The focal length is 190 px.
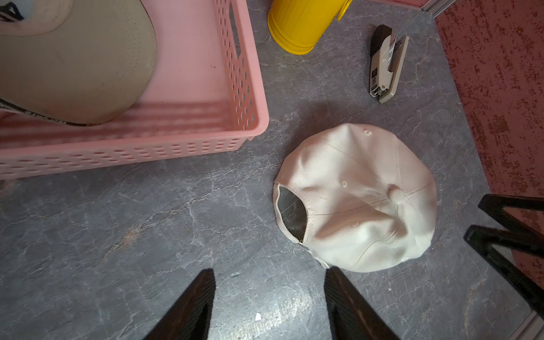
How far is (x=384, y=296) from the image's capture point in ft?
0.983

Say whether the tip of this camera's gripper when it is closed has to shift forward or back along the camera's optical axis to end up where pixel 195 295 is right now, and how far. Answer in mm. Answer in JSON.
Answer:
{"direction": "back", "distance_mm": 21}

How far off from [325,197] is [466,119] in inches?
22.33

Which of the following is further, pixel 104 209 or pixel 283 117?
pixel 283 117

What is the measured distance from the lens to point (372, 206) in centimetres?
20.0

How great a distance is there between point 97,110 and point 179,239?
0.480 feet

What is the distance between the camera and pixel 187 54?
254 mm

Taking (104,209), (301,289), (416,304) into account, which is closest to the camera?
(104,209)

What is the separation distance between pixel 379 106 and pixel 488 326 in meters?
0.448

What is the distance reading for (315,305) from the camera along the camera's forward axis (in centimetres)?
25.9

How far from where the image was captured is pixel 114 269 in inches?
7.61

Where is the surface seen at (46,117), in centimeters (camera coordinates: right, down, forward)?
(-16.8, -3.6, 14.3)

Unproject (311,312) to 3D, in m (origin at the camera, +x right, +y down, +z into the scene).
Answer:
(0.055, 0.180, 0.255)

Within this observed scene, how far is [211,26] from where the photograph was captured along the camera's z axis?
0.895 feet

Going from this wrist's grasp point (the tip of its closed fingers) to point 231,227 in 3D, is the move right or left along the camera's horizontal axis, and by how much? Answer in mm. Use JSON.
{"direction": "left", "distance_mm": 48}

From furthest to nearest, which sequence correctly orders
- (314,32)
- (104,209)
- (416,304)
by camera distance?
(416,304)
(314,32)
(104,209)

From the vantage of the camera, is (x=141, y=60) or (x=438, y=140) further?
(x=438, y=140)

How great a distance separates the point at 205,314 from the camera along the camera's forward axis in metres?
0.084

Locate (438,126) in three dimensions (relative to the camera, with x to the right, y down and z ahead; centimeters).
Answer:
(37.9, -8.8, 42.9)

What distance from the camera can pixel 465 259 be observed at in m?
0.381

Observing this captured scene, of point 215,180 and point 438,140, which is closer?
point 215,180

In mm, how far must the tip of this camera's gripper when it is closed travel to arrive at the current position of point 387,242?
153

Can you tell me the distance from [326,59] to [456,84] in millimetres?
445

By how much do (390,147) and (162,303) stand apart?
0.290 meters

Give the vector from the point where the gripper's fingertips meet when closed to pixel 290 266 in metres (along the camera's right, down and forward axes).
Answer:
(0.027, 0.072, 0.161)

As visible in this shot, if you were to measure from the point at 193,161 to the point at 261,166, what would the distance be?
0.088 m

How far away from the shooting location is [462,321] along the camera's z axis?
34.8cm
